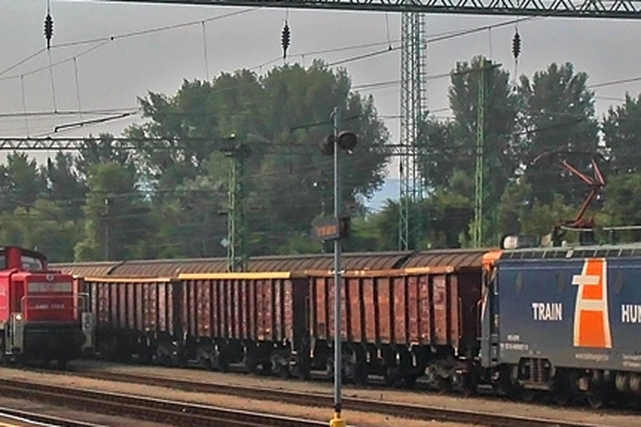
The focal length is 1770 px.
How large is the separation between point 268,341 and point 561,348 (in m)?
14.4

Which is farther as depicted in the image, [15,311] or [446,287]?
[15,311]

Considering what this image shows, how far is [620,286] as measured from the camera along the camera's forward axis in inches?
1237

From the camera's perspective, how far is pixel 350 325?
42.8m

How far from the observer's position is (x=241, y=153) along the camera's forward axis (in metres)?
55.1

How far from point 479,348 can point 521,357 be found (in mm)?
2490

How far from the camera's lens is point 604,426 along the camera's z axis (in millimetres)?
29023

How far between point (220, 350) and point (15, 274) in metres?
6.28

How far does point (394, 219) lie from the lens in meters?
79.2

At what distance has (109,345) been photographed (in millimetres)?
58223

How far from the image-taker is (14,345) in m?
50.8

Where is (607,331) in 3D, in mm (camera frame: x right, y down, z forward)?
(5127, 2104, 31815)

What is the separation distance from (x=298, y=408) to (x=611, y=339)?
6696 mm

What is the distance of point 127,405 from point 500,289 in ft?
25.4

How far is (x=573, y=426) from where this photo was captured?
28.6m

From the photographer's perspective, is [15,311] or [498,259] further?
[15,311]

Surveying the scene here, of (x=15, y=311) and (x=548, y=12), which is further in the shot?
(x=15, y=311)

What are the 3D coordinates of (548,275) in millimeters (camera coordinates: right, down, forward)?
(4312, 1188, 33750)

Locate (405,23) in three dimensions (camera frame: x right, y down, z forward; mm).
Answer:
(2978, -6702, 62756)

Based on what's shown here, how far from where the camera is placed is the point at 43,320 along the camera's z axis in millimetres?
50124

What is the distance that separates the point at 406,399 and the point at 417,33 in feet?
90.8
